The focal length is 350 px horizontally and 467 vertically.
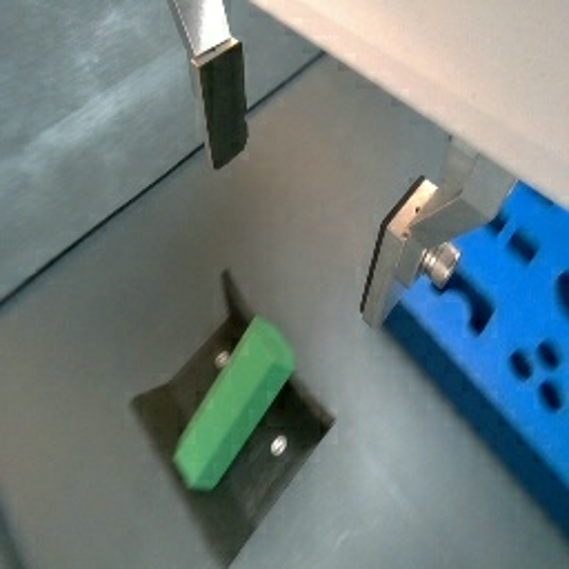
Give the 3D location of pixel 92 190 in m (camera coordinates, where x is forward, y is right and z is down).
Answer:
(0.355, -0.191, -0.073)

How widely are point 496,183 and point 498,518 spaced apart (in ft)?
0.973

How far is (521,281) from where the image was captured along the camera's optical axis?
0.310 m

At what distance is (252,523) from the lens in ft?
0.904

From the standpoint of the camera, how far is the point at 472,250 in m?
0.319

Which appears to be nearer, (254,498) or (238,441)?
(238,441)

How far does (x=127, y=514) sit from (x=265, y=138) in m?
0.324

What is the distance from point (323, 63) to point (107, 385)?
0.396m

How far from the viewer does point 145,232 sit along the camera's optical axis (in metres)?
0.369

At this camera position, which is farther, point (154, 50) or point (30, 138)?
point (154, 50)

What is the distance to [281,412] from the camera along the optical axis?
1.001ft

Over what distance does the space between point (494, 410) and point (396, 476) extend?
89 millimetres

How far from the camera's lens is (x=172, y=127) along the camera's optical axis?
15.18 inches

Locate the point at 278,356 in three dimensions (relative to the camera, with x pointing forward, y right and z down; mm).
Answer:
(239, 1, 37)

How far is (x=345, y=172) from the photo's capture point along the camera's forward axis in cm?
40.7

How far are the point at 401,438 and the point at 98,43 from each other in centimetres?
40.6

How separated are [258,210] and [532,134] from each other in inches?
13.01

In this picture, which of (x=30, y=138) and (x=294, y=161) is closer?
(x=30, y=138)

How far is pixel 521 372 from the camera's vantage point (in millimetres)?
293

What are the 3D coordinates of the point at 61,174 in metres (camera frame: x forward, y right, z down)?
(0.340, -0.215, -0.082)

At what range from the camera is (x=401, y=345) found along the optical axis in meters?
0.337

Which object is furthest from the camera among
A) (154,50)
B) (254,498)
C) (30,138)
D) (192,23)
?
(154,50)

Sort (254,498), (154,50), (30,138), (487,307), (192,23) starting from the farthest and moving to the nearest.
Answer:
(154,50), (30,138), (487,307), (254,498), (192,23)
